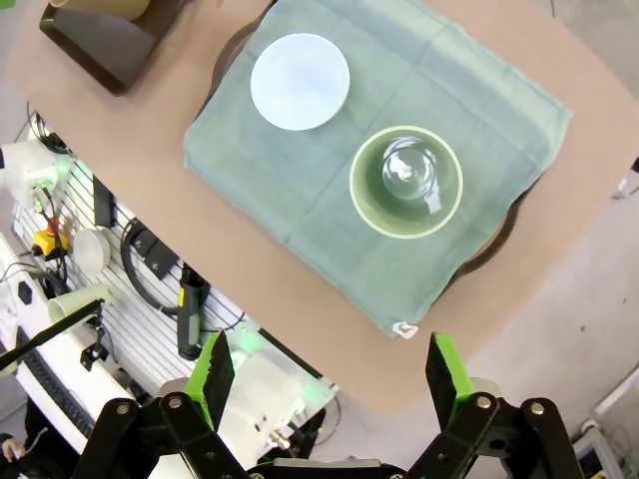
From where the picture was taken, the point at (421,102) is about 39 cm away.
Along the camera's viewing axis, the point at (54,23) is 49 cm out.
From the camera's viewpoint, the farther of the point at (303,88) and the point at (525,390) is the point at (525,390).
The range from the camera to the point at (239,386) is 62 cm.
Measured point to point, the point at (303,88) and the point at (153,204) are 31 cm apart.
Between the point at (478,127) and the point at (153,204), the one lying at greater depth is the point at (153,204).
